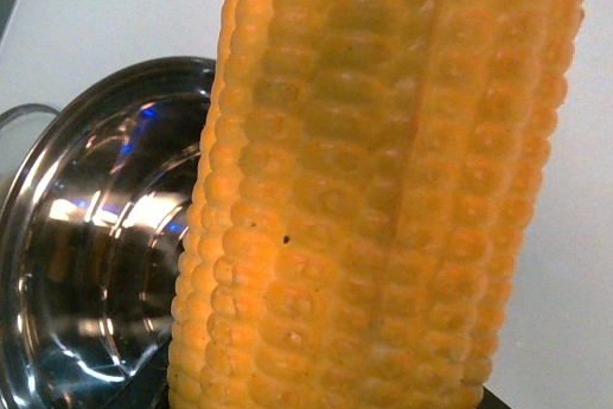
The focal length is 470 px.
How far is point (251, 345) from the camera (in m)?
0.063
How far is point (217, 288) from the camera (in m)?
0.065
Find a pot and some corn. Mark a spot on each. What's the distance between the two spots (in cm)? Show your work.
Pot: at (81, 269), depth ≈ 35.3 cm
Corn: at (353, 248), depth ≈ 5.9 cm
Gap in the image plane ≈ 14.6 cm
Depth gap = 35.3 − 5.9 = 29.4 cm
Straight-line distance = √(gap in the image plane² + depth gap²) = √(14.6² + 29.4²) = 32.8 cm
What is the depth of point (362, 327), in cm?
6.0
